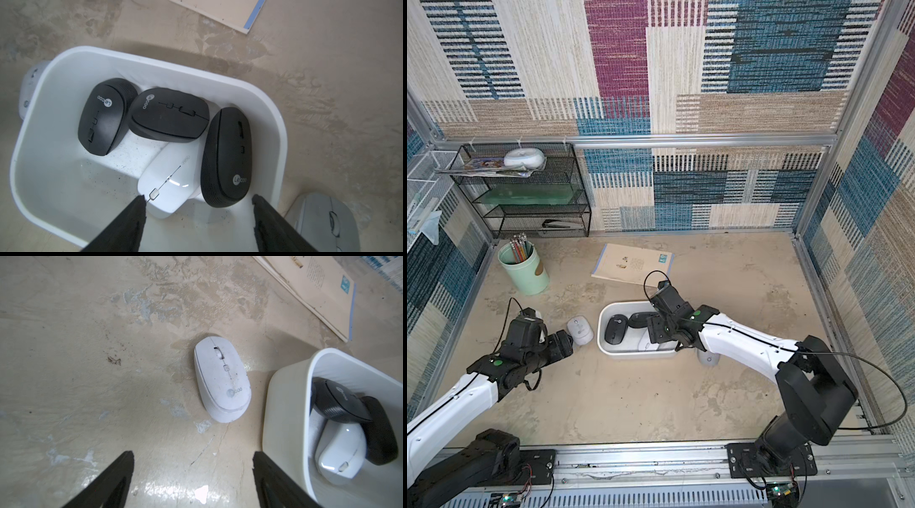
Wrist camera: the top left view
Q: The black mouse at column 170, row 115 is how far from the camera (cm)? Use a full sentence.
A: Seen from the camera, the black mouse at column 170, row 115 lies at a depth of 15.0 centimeters.
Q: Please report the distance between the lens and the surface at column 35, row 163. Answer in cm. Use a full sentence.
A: The depth of the surface at column 35, row 163 is 14.8 centimeters.
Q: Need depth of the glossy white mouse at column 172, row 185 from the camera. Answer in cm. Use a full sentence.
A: Seen from the camera, the glossy white mouse at column 172, row 185 lies at a depth of 16.0 centimeters.
